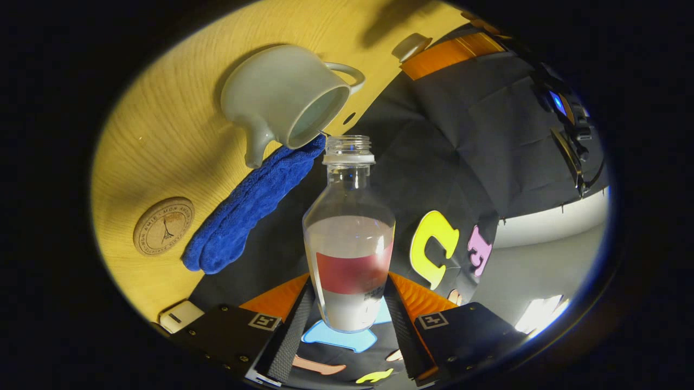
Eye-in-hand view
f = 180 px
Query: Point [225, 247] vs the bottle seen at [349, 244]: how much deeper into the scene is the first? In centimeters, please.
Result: 15.7 centimeters
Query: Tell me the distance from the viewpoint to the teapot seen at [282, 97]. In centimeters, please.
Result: 7.5 centimeters
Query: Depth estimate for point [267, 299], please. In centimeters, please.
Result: 8.7 centimeters
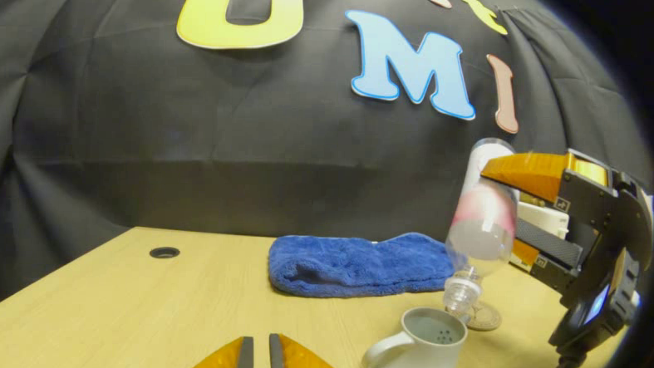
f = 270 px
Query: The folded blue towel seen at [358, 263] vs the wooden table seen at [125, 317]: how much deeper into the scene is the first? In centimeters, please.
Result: 20.7 centimeters
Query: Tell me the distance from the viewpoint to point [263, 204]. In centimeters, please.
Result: 59.0 centimeters
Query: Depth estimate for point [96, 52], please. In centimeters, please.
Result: 40.4 centimeters
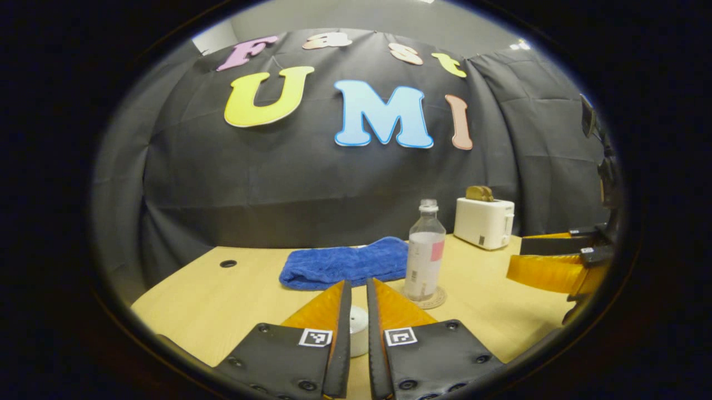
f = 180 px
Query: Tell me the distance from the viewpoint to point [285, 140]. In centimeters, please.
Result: 54.7 centimeters
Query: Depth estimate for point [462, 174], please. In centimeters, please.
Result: 67.9 centimeters
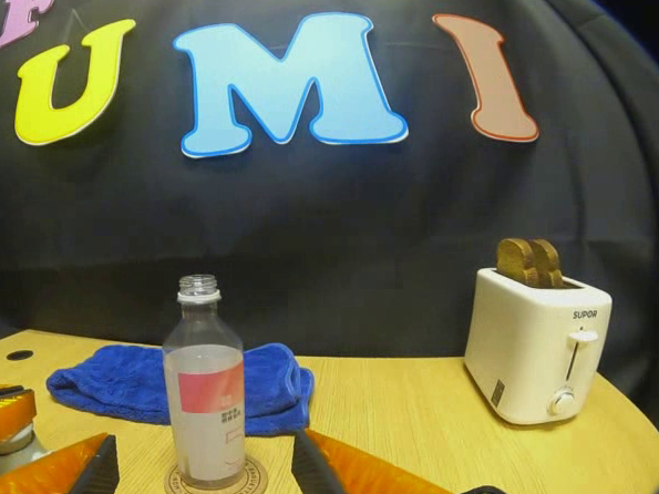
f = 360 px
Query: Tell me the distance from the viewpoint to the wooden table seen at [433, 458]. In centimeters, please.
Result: 29.1 centimeters
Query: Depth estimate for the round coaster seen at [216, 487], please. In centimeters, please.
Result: 22.5 centimeters
